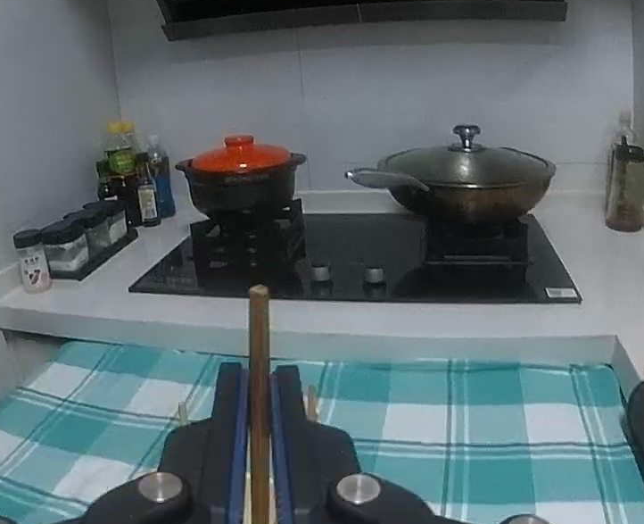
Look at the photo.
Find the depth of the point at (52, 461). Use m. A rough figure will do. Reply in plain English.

Maybe 0.58m.

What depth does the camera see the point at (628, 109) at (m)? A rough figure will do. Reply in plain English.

About 1.08m.

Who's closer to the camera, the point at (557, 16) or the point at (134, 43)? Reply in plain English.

I'd say the point at (557, 16).

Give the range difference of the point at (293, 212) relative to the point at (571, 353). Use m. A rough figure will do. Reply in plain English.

Depth difference is 0.39m.

